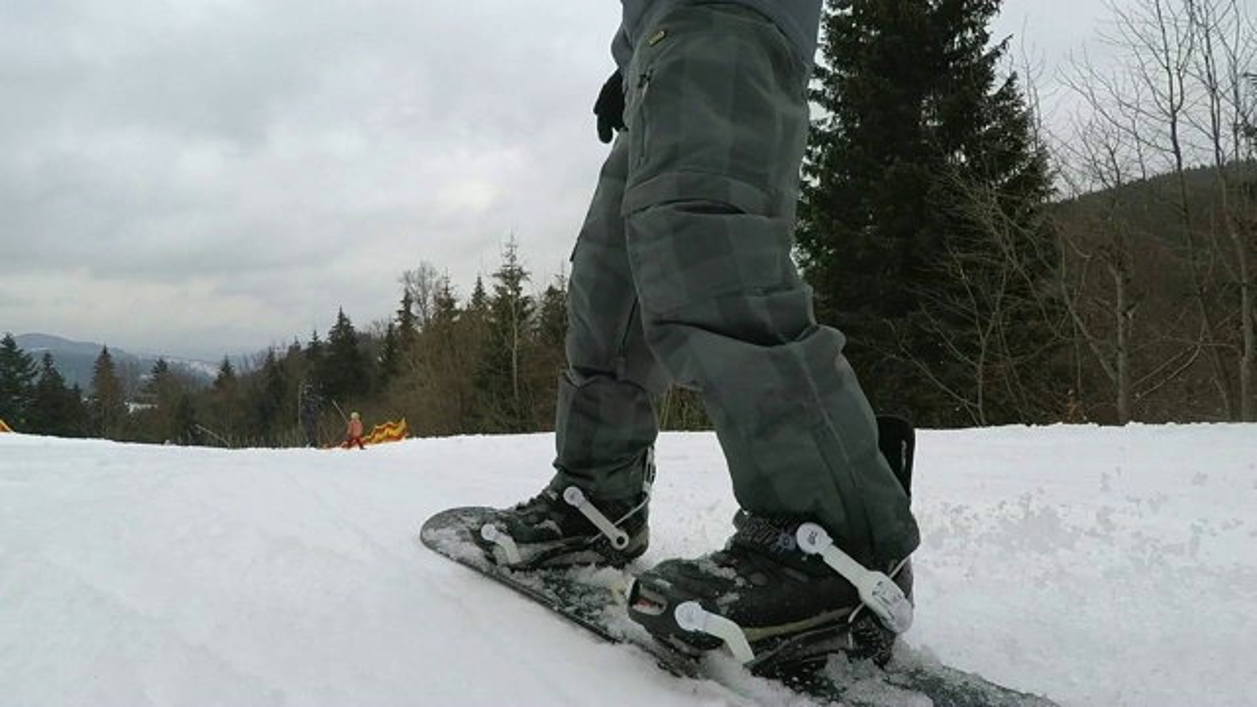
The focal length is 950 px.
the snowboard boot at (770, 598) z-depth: 0.969 metres.
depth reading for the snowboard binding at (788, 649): 0.937 metres.
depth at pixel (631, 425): 1.423 metres.
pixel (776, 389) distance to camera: 0.992 metres.
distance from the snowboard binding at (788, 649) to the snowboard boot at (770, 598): 0.054 metres.
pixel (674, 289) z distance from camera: 1.050 metres.
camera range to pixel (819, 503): 0.998 metres.
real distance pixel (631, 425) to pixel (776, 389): 0.462 metres.
